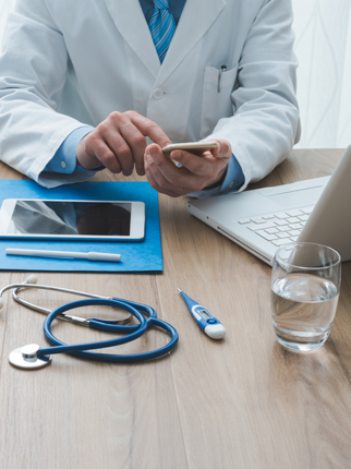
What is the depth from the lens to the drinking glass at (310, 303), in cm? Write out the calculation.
Edges: (306, 242), (306, 352)
Actual span across the line of sight: about 12.2 cm
Apparent span = 352 - 242 = 110 px
Focal length: about 530 px
Distance = focal length * actual span / apparent span = 530 * 12.2 / 110 = 58.8 cm
